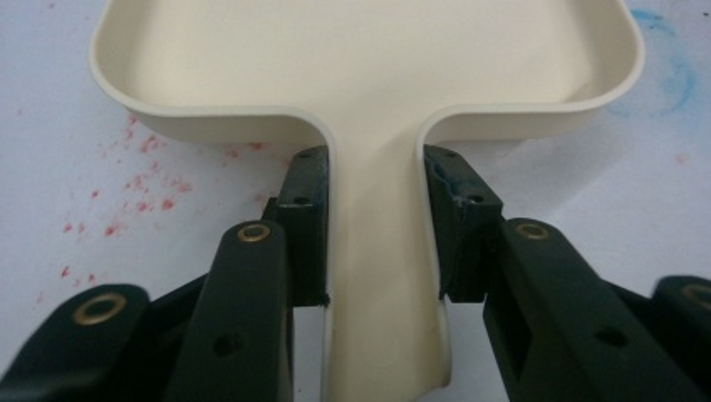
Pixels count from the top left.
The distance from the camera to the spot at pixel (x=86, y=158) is 0.150 m.
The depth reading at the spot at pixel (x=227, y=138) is 0.114 m.
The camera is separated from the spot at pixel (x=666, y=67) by 0.147 m.
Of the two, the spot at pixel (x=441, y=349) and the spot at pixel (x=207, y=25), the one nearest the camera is the spot at pixel (x=441, y=349).
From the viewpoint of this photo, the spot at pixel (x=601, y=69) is 0.116 m away.
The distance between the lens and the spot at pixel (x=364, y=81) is 0.123 m.
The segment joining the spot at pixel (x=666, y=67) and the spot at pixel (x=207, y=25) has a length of 0.182 m.
